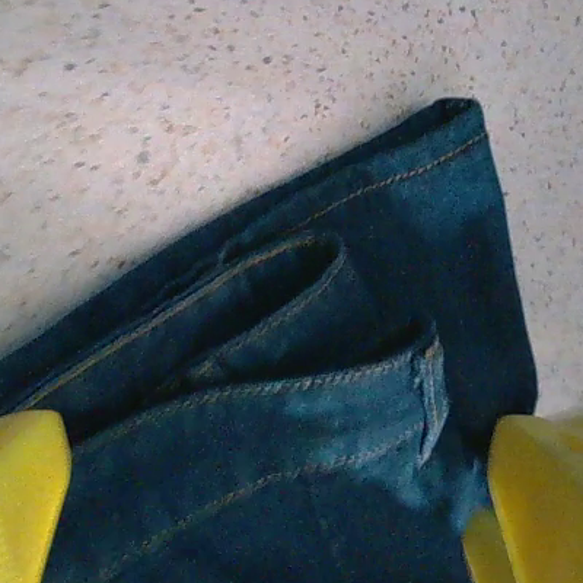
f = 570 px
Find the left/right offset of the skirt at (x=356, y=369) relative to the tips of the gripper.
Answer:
Looks like 2.7 cm right.
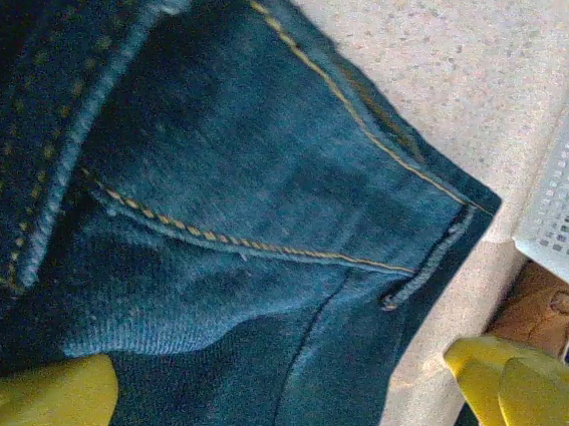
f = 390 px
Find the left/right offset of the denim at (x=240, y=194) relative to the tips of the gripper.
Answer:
Looks like 1.8 cm left.
